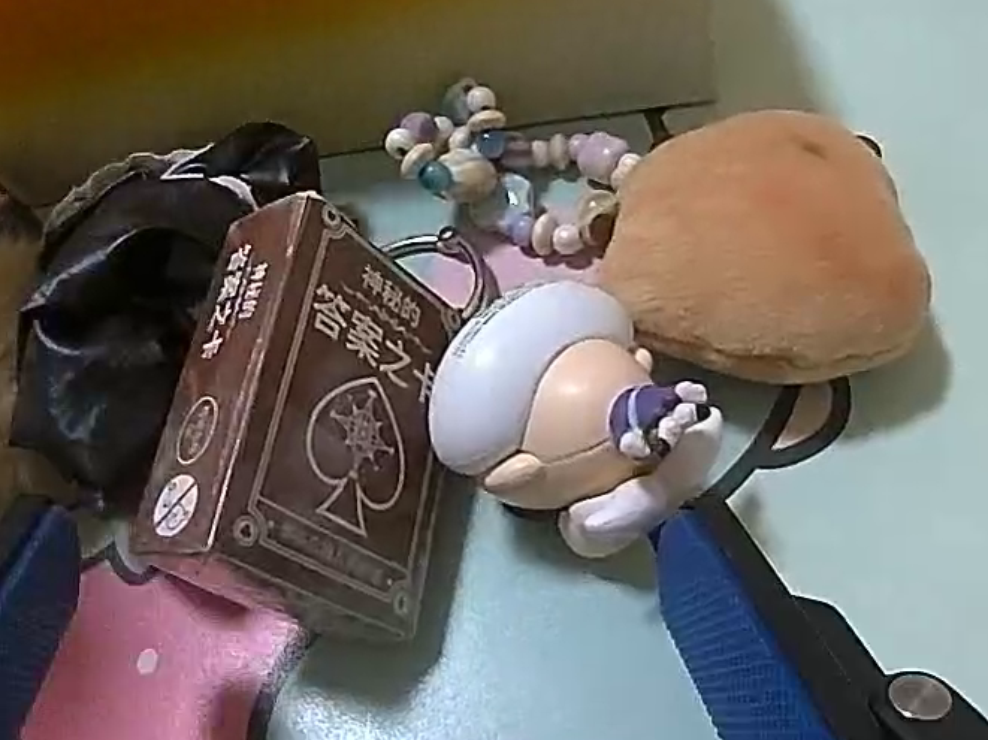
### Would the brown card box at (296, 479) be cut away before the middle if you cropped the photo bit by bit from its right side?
no

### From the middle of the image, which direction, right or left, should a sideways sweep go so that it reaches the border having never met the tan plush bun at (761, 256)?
left

